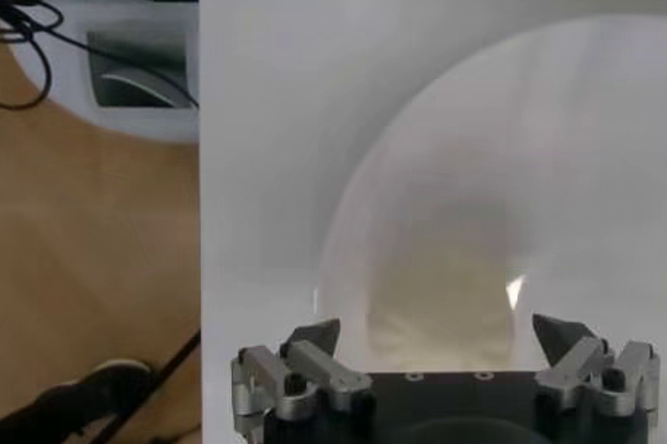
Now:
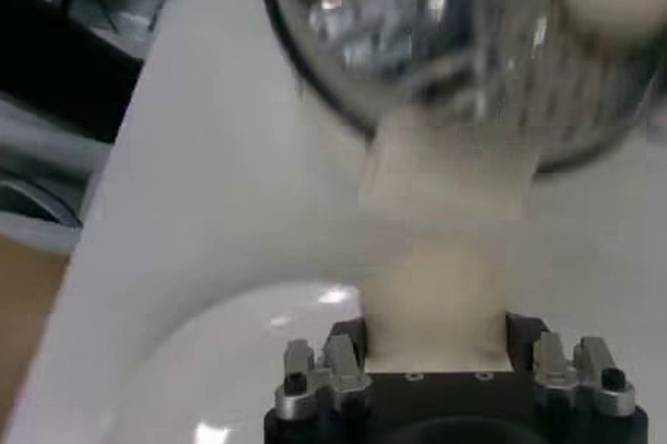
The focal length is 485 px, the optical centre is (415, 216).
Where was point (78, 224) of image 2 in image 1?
[193, 104]
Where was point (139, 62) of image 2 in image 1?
out of view
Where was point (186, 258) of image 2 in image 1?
[357, 43]
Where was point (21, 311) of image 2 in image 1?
[171, 209]
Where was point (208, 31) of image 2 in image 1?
out of view
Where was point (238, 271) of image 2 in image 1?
[437, 47]
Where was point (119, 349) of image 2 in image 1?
[302, 192]
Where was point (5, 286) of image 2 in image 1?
[149, 188]
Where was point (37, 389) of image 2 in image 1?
[218, 259]
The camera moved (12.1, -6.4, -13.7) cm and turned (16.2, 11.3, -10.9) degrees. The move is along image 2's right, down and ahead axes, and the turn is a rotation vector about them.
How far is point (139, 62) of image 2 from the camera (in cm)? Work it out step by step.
In image 1: out of view, so can't triangulate
Depth by eye ~ 92.0 cm
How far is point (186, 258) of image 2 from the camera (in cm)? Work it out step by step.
In image 1: (357, 43)
Lens distortion: small
With the camera's turn undone = (357, 43) rotated by (-16.2, -11.3, 10.9) degrees = (284, 167)
Parallax in x = 284 - 186 = 98 px
Pixels from centre = 284 - 415 = -131 px
Depth = (focal length * move right - pixels from centre * move ahead) / parallax = (485 * 12.1 - (-131) * (-13.7)) / 98 = (5868.5 - 1794.7) / 98 = 4073.8 / 98 = 41.6 cm
